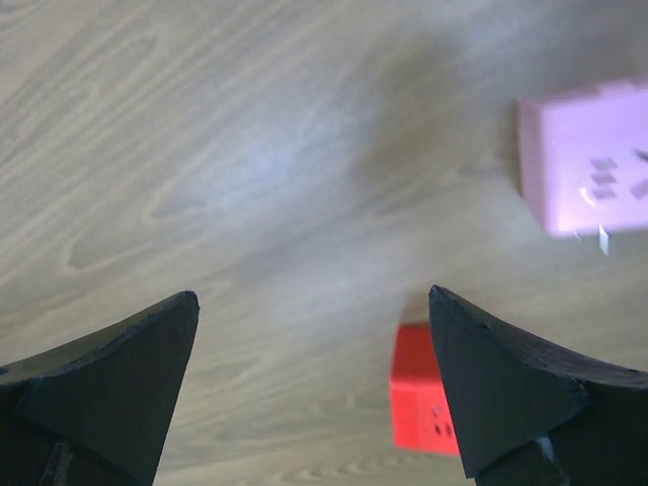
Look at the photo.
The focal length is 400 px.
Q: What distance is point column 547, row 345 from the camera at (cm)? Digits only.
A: 9.0
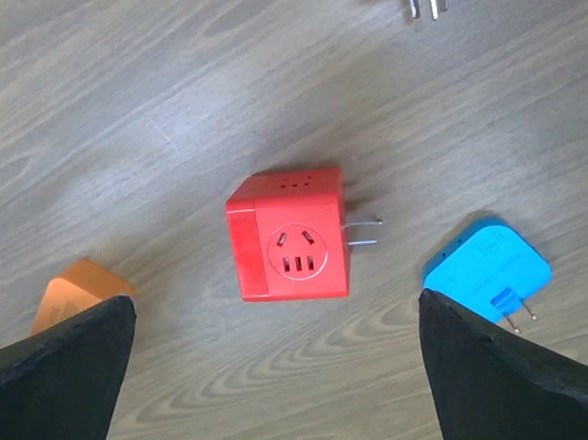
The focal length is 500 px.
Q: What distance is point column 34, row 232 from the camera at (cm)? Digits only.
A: 34.0
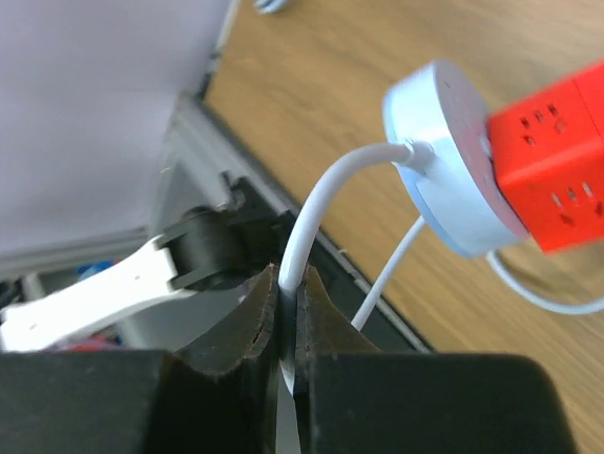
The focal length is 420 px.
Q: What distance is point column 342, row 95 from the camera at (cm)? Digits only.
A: 43.4
